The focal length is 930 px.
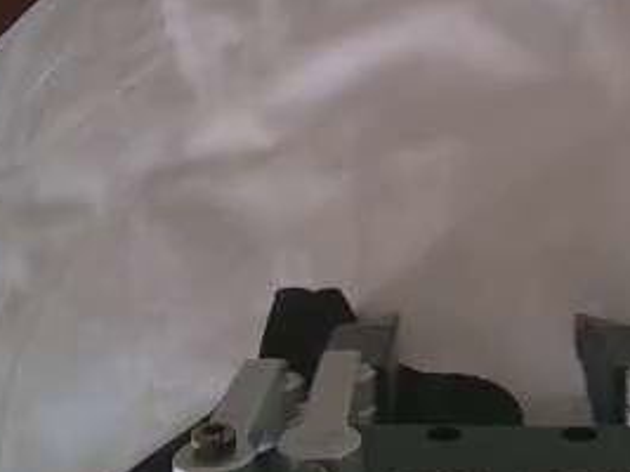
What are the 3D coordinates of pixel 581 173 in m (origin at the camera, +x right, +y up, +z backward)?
(0.077, 0.018, -0.259)

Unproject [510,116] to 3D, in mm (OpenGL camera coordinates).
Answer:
(65, 39, -300)

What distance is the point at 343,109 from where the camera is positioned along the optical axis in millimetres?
392

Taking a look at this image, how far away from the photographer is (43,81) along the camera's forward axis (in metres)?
0.921

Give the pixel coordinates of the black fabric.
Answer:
[409, 395]

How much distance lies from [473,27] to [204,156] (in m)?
0.192

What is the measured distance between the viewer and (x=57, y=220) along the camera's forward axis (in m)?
0.618

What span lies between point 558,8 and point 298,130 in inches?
5.71

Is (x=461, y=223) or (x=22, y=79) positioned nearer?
(x=461, y=223)

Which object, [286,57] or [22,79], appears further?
[22,79]

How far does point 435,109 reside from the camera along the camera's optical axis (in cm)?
33.6

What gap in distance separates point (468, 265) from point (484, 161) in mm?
39

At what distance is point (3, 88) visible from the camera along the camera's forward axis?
1066 millimetres

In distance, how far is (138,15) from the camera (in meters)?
0.783

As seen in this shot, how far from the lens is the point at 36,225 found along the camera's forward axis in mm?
652

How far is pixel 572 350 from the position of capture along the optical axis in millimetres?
229

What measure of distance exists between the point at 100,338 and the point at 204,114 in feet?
0.448
